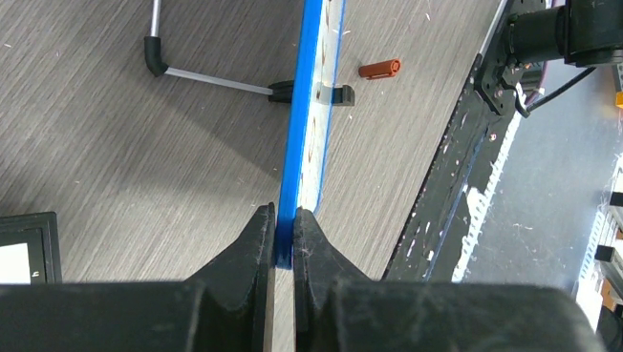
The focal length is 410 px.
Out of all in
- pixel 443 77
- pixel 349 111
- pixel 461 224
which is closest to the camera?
pixel 349 111

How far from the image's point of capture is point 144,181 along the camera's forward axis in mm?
272

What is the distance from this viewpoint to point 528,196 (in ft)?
2.009

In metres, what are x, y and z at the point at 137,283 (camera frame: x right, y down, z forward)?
(-0.015, 0.009, 0.034)

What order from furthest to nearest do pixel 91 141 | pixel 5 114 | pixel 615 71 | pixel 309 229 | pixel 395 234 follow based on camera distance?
pixel 615 71 → pixel 395 234 → pixel 91 141 → pixel 5 114 → pixel 309 229

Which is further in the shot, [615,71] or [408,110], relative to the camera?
[615,71]

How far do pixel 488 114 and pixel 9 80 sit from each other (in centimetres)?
50.3

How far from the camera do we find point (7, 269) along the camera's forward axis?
210 millimetres

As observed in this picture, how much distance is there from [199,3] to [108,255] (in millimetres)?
184

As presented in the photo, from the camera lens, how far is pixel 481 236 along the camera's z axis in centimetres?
53.6

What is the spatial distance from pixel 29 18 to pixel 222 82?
0.125m

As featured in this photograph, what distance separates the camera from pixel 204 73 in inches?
11.54

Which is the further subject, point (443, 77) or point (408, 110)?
point (443, 77)

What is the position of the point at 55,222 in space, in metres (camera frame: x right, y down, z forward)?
(-0.144, 0.026, 0.224)

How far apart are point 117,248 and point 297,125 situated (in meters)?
0.192

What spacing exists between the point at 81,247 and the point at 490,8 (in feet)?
1.718

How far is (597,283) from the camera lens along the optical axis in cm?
77.7

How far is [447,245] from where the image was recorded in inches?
19.40

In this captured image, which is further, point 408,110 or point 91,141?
point 408,110

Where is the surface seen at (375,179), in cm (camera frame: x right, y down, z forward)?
(6.2, 0.4, 41.2)

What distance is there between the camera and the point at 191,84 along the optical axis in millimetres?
288

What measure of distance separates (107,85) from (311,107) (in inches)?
7.02

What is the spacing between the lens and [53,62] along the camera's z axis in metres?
0.233
